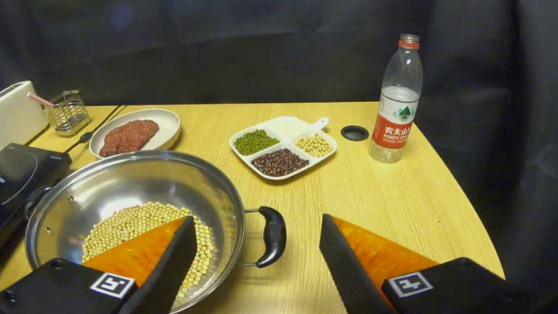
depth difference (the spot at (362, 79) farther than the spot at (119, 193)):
27.4 centimetres
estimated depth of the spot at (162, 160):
34.9 centimetres
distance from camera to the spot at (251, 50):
57.6 centimetres
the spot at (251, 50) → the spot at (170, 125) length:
28.5 centimetres
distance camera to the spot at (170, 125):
53.9 centimetres
